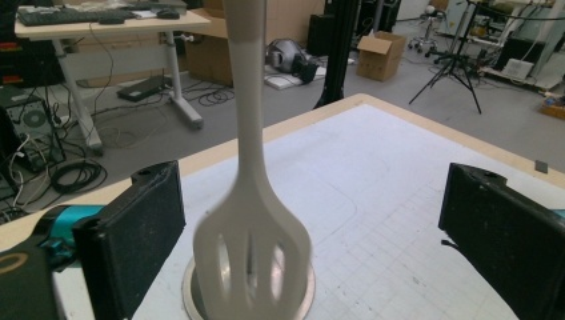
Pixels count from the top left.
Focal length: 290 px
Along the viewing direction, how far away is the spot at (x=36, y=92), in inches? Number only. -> 81.7
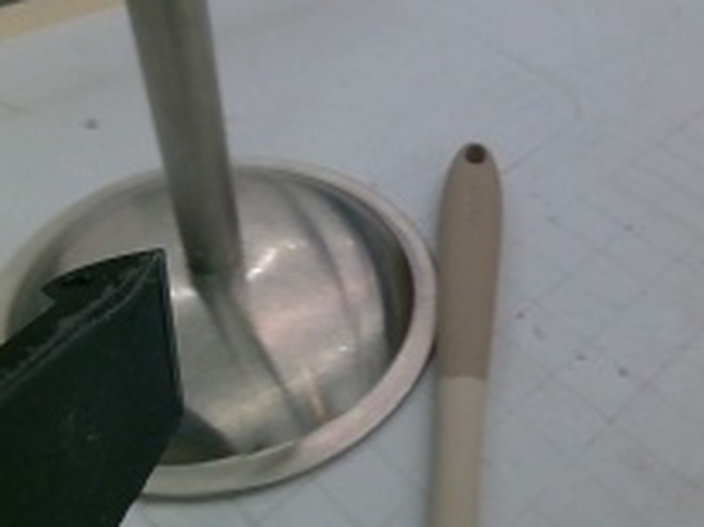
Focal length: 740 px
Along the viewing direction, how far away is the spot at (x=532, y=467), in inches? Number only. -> 8.4
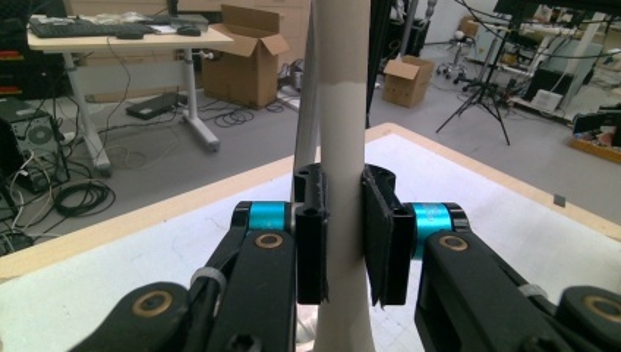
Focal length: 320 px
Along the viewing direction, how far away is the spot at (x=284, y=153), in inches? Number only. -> 78.1
